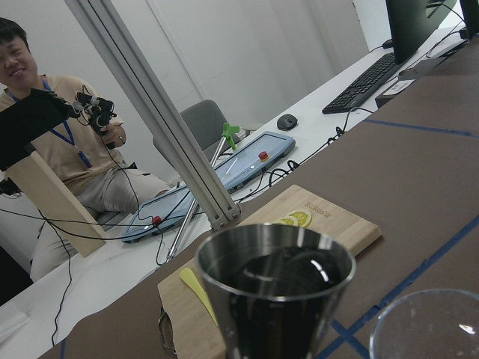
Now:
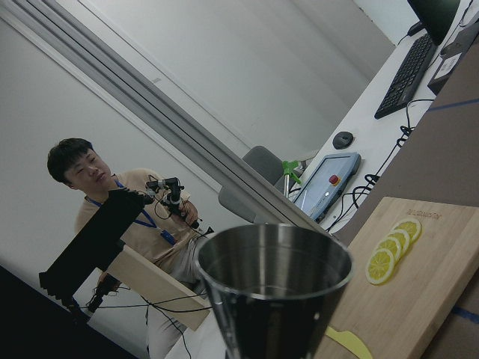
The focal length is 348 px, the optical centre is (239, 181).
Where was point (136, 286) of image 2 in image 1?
[34, 197]
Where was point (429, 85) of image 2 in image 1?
[376, 99]
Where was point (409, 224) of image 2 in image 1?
[302, 215]
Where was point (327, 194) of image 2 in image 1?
[252, 167]
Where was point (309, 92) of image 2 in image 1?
[278, 66]
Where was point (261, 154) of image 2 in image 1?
[210, 109]
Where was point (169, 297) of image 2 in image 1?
[67, 217]
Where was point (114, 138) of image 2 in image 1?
[62, 37]
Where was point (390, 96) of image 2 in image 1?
[342, 97]
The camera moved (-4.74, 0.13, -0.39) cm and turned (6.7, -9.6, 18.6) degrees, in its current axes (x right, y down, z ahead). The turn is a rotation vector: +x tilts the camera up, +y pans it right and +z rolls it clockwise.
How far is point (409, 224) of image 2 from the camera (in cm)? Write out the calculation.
Match in image 1: (302, 215)
Lens distortion: small
With the camera's turn undone = (302, 215) rotated by (-6.7, 9.6, -18.6) degrees = (380, 225)
Shift in x = 380 − 409 = -29 px
Pixels from centre = 380 − 239 = 141 px
Depth = (focal length × move right − pixels from centre × move ahead) ÷ shift = (348 × (-4.74) − 141 × (-0.39)) ÷ (-29) = (-1649.52 − (-54.99)) ÷ (-29) = -1594.53 ÷ (-29) = 55.0 cm
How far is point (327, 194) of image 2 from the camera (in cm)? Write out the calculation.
Match in image 1: (252, 167)
Lens distortion: small
With the camera's turn undone = (252, 167) rotated by (-6.7, 9.6, -18.6) degrees = (312, 194)
Shift in x = 312 − 327 = -15 px
Pixels from centre = 312 − 239 = 73 px
Depth = (focal length × move right − pixels from centre × move ahead) ÷ shift = (348 × (-4.74) − 73 × (-0.39)) ÷ (-15) = (-1649.52 − (-28.47)) ÷ (-15) = -1621.05 ÷ (-15) = 108.1 cm
